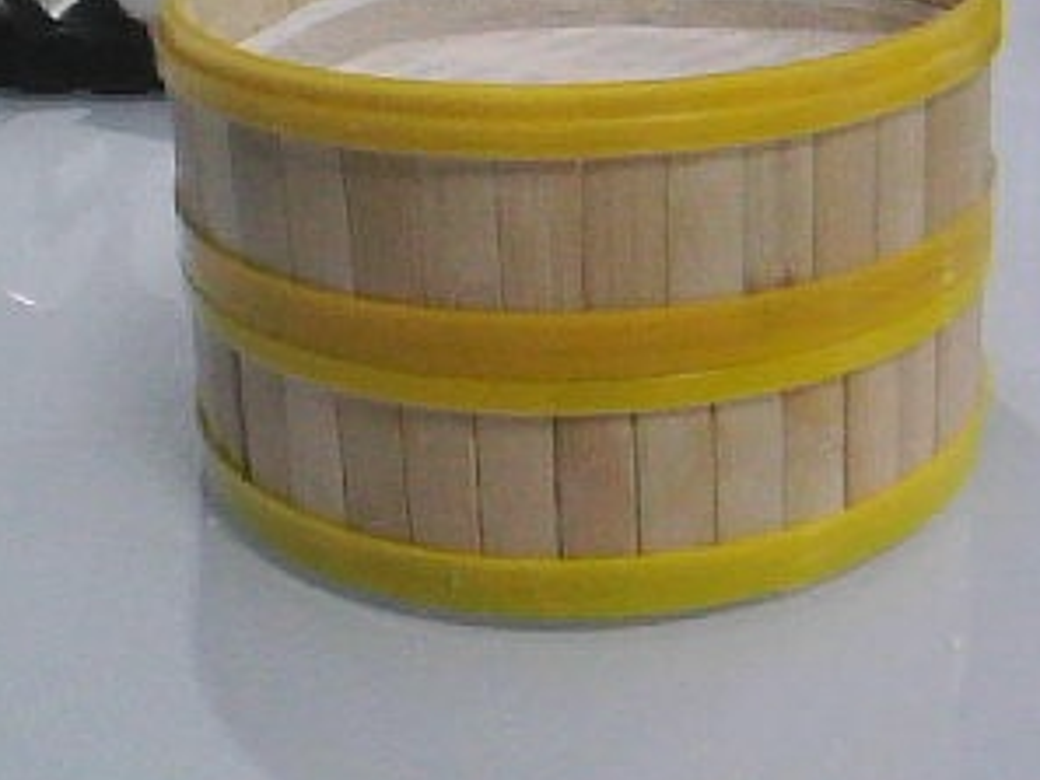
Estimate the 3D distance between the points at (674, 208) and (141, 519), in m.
0.181
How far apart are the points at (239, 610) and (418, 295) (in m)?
0.097
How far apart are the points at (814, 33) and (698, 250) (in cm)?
17.7
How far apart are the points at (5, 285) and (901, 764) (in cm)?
37.8
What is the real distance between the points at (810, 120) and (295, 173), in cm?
11.3
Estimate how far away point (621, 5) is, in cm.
55.6
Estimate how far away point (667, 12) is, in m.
0.554
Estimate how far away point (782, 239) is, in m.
0.381
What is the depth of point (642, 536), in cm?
39.3
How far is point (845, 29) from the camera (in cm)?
52.4
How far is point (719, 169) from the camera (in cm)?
36.8
